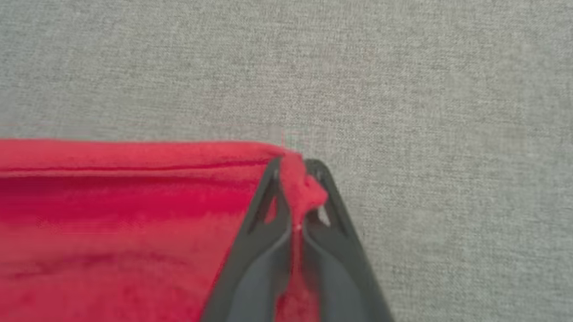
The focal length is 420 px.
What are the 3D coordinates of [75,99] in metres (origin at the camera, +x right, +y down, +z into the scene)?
(-0.093, -0.027, 0.181)

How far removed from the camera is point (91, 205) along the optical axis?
0.510ft

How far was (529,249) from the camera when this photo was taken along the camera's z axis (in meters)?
0.148

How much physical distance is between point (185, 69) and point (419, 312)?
133 millimetres

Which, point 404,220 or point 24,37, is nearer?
point 404,220

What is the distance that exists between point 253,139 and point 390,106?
0.057m

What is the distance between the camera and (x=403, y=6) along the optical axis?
0.602ft

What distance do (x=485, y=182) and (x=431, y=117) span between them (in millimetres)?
31

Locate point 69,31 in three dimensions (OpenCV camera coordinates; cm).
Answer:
(-10.4, -6.2, 19.4)

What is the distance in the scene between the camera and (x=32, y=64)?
0.189 meters

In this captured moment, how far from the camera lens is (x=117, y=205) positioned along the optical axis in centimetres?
15.5

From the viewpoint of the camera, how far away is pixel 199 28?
188mm

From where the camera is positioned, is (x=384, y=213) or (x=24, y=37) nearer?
(x=384, y=213)

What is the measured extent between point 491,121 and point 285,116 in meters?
0.081

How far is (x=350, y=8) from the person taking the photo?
0.609 ft

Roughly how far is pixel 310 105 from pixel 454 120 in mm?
57

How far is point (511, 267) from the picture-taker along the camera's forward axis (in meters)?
0.147

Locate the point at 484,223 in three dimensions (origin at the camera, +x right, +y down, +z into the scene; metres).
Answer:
(0.070, 0.022, 0.152)

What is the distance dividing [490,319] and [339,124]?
85mm

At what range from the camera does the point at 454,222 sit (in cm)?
15.3

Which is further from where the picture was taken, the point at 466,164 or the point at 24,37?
the point at 24,37
